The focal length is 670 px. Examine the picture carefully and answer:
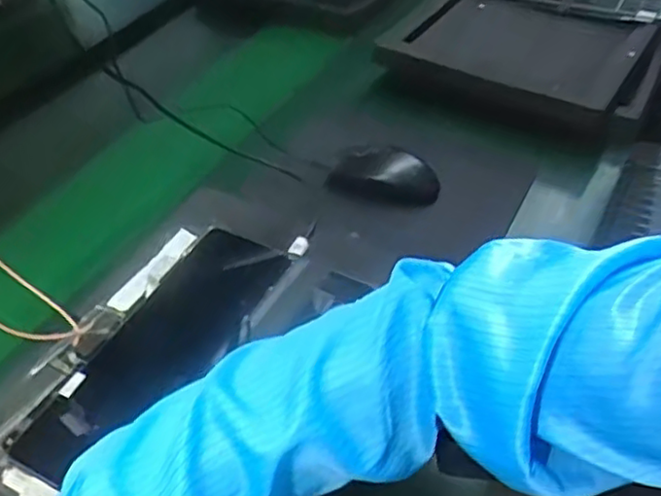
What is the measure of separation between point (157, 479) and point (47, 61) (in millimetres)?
1081

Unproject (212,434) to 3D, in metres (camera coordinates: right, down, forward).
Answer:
(-0.060, 0.095, 0.339)

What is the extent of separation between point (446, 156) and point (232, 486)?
48.2 cm

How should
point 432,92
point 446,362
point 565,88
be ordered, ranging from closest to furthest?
point 446,362, point 432,92, point 565,88

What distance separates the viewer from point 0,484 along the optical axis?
454 millimetres

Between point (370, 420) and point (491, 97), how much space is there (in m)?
0.50

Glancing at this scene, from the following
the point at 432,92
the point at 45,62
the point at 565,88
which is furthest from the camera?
the point at 45,62

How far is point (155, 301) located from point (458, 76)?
0.42 meters

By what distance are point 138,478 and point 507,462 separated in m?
0.18

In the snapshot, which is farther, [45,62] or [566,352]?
[45,62]

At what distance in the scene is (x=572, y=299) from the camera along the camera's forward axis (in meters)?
0.31

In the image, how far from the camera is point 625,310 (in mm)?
303

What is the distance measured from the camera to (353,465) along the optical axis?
1.162 feet

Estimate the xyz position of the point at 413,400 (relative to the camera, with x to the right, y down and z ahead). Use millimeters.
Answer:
(45, 83, 363)

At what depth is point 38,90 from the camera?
4.065 feet

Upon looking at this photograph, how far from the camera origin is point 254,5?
3.470ft

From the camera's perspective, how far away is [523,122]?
743 mm

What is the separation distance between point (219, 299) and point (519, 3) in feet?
1.95

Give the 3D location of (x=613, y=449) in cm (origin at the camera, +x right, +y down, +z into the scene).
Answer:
(13.6, 9.7, 31.9)

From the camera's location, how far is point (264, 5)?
3.452 feet

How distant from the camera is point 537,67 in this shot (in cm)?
96.9

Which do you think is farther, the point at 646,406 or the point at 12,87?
the point at 12,87

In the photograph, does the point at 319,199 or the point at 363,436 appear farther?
the point at 319,199
